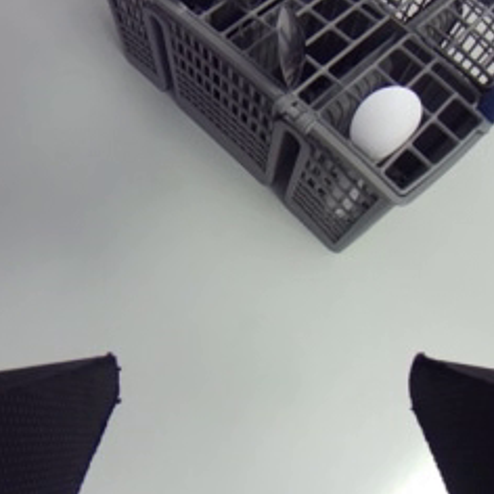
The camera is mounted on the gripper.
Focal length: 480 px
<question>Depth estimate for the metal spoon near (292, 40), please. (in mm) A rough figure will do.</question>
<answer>172</answer>
